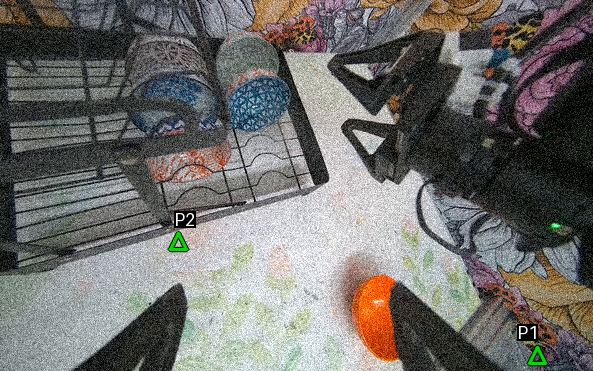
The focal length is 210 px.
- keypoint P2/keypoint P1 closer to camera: Keypoint P2
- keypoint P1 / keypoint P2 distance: 0.847 meters
